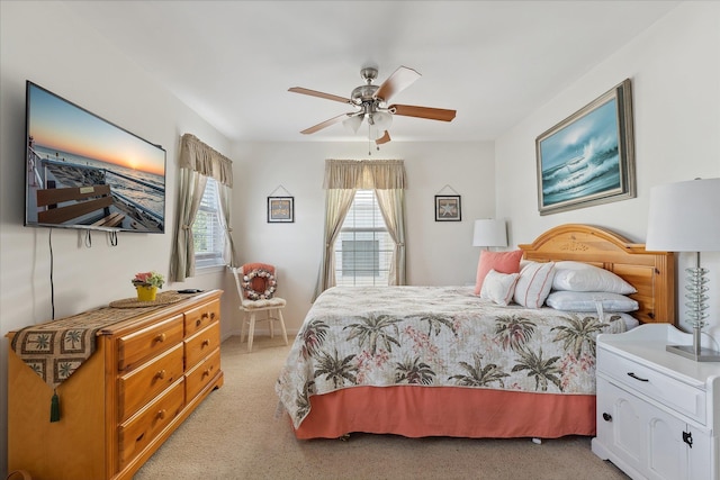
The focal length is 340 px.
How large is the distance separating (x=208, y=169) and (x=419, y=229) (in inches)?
107

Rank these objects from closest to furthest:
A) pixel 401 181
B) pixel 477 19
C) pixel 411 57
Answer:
pixel 477 19 < pixel 411 57 < pixel 401 181

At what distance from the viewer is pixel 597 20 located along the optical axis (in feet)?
7.04

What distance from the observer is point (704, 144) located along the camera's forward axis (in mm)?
1861

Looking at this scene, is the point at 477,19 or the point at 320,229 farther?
the point at 320,229

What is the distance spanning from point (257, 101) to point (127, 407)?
108 inches

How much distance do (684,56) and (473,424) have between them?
2499 millimetres

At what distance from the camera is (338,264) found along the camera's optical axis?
471 cm

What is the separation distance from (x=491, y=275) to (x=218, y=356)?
7.83ft

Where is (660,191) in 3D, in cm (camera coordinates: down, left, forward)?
(-23, -144, 163)

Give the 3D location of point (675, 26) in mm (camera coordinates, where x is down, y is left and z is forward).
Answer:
(-1282, -1892, 2035)

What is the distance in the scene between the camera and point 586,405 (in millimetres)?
2041

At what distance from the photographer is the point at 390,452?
1.99 m

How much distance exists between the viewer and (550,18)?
2.12 meters

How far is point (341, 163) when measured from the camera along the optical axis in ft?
15.0

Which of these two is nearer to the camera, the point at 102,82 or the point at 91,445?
the point at 91,445

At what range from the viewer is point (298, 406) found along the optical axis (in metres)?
1.97

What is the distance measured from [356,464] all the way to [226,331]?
3025mm

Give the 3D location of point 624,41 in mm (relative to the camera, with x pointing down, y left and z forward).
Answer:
(-1387, -1845, 2363)

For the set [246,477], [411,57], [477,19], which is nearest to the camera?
[246,477]

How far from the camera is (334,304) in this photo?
2.51 meters

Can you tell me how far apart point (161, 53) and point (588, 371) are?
3577 mm

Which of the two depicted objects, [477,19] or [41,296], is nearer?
[41,296]
